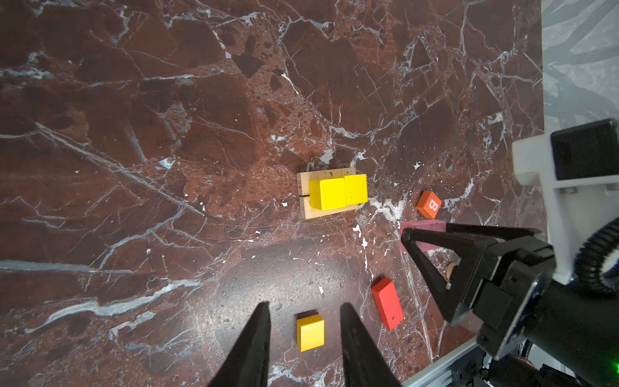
On the screen, which way vertically is the orange cube at (429,204) from the red brick at (387,303)? Up or down?
Answer: Up
To line up with the orange cube at (429,204), should the gripper sidestep left or right?
Answer: Right
is the red brick at (387,303) right of the gripper?
Answer: Yes
